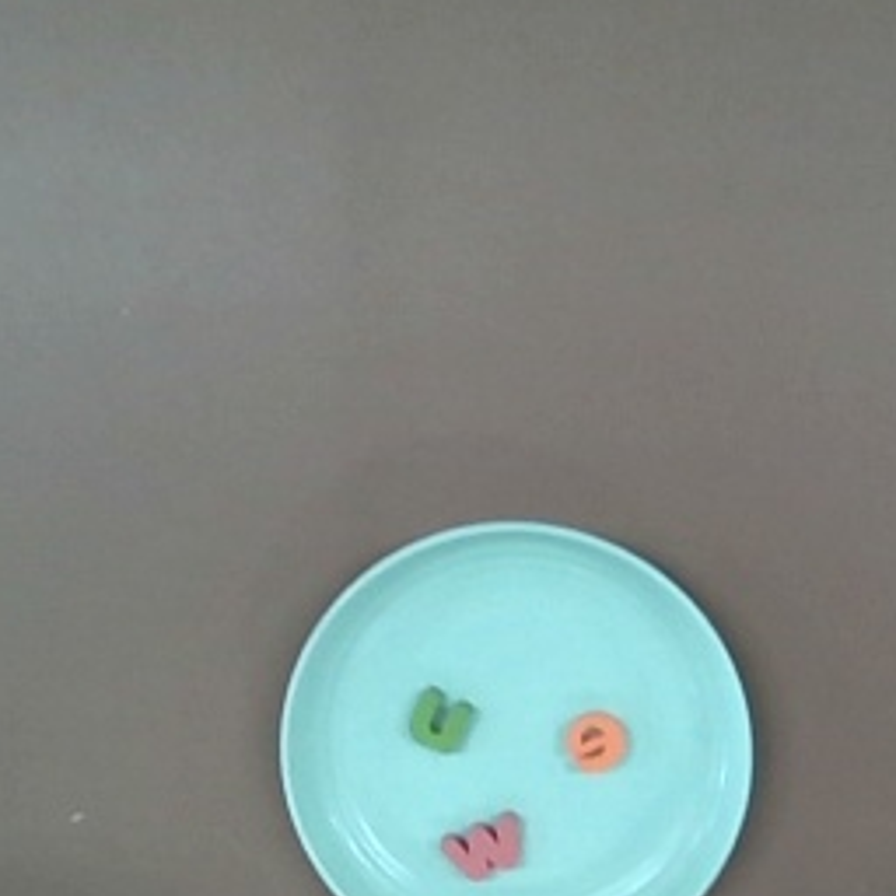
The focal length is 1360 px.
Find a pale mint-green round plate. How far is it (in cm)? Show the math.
Position in the image: (537, 624)
Opposite edges: (281, 750), (750, 750)
Size in the image = 750 - 281 = 469 px
Actual size ~ 19.8 cm
Depth = focal length * actual size / size in the image = 1360 * 19.8 / 469 = 57.4 cm
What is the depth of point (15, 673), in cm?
59.5
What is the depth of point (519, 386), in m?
0.565
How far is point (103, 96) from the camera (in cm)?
55.0
